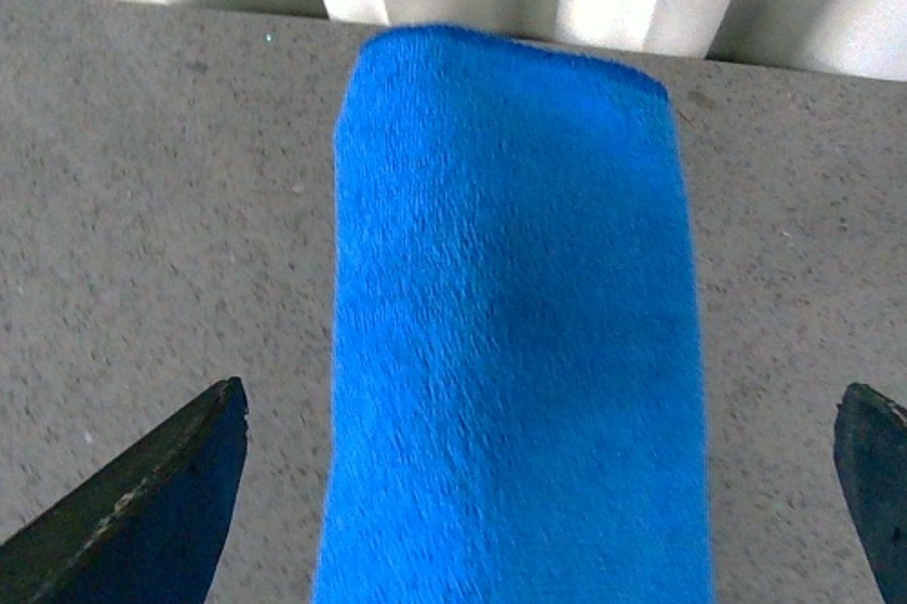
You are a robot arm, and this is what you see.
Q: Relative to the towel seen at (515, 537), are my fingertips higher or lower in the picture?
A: higher
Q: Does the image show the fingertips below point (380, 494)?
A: nope
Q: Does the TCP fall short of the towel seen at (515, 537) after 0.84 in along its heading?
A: yep
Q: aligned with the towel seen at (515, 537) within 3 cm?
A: nope
